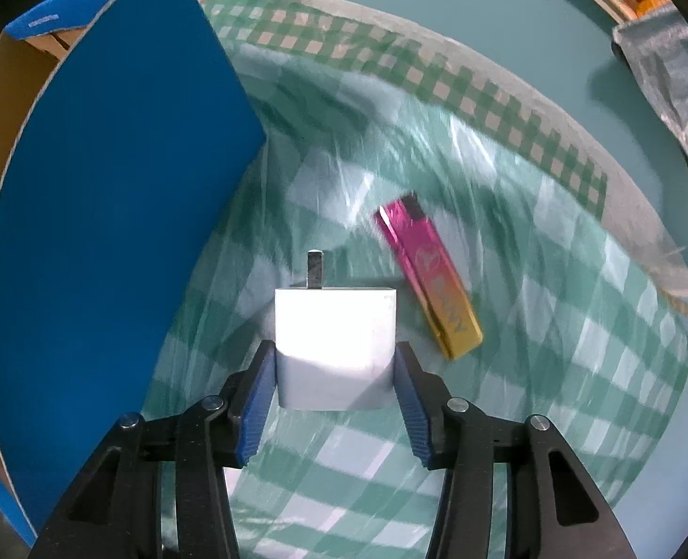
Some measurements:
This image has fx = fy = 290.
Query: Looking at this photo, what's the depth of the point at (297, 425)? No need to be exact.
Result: 134 millimeters
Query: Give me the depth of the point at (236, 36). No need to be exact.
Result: 444 millimeters
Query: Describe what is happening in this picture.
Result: A black gripper with blue pads is holding a white, block-shaped power adapter. Below it is a green and white checked cloth or bag that looks covered in clear plastic, with a shiny pink and yellow item lying on it. A large blue panel, which looks like cardboard, fills the left side.
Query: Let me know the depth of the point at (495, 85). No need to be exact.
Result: 436 millimeters
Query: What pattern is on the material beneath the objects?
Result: Green and white checks
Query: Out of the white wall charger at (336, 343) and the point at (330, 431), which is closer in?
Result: the white wall charger at (336, 343)
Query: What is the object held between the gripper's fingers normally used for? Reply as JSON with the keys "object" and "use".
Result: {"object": "white power adapter", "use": "plugging into a wall outlet to charge or power electronic devices"}
